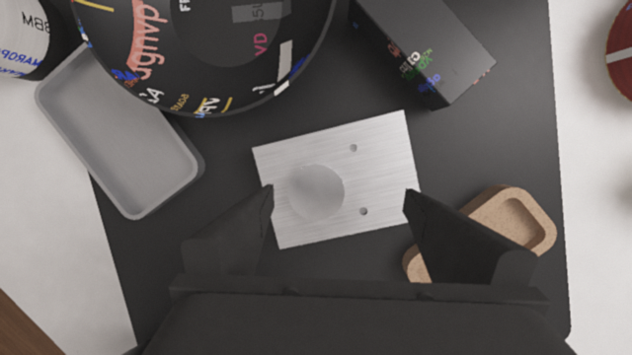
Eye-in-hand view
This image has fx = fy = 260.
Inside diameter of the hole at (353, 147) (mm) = 6 mm
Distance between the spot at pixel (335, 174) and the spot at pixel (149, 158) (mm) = 148 mm
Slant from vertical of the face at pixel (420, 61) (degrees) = 89 deg
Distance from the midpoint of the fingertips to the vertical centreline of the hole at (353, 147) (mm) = 29 mm
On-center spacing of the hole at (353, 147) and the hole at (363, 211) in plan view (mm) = 45 mm
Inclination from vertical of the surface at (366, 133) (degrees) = 90 deg
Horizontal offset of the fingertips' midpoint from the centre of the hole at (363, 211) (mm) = 26 mm
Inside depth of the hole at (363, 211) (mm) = 4 mm
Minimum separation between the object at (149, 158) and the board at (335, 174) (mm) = 46 mm
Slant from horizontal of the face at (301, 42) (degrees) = 45 deg
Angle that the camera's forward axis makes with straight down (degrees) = 9 deg
